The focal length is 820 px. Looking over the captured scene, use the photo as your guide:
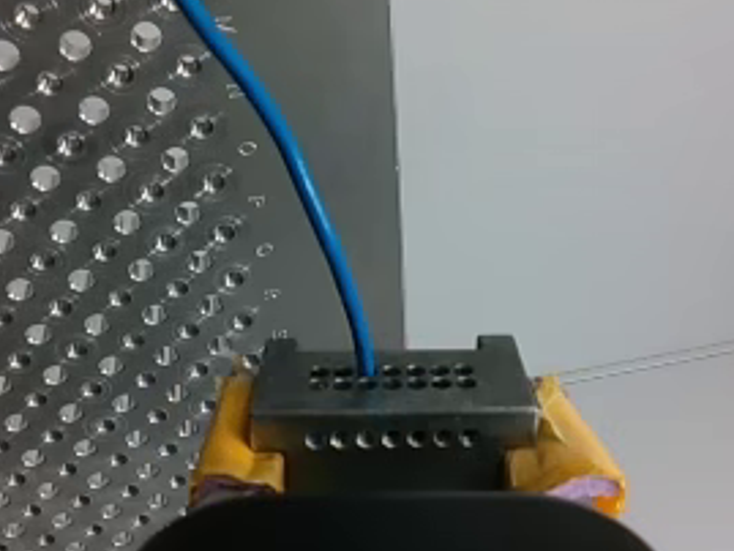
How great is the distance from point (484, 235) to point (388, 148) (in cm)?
86.0

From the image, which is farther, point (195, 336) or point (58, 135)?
point (195, 336)

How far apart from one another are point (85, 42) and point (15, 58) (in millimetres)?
20

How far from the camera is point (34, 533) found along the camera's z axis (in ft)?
1.150

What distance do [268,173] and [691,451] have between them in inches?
42.98

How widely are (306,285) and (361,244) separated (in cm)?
2.6

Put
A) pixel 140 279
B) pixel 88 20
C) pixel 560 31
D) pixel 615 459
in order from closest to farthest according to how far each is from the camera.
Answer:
pixel 88 20, pixel 140 279, pixel 560 31, pixel 615 459

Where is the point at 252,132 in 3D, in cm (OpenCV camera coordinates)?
(-3.7, -4.6, 26.3)

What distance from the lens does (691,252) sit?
122.7cm

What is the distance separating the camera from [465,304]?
1.198 meters

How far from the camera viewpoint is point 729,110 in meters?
1.092

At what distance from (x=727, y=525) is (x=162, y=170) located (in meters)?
1.056

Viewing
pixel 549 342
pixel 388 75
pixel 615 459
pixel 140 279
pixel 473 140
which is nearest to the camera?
pixel 388 75

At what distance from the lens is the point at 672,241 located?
1207mm

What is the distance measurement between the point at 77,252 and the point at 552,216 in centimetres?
92.6

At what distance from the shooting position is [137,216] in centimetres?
27.3

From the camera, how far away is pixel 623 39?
98.9cm

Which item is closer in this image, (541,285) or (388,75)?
(388,75)

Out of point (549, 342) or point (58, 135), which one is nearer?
point (58, 135)

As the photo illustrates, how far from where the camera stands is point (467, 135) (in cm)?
101.1

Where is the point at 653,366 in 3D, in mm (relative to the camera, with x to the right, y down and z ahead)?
(469, 150, 1338)

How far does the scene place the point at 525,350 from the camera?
128.5 cm

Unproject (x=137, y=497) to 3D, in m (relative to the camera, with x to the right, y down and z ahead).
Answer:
(-0.097, 0.095, 0.350)
